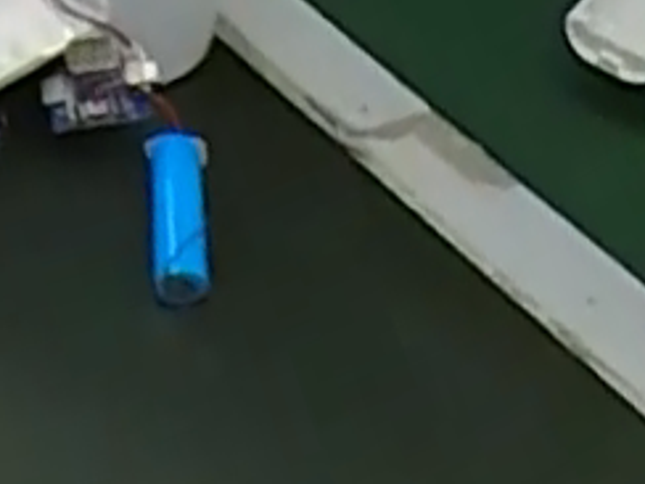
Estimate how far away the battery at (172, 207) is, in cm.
41.1
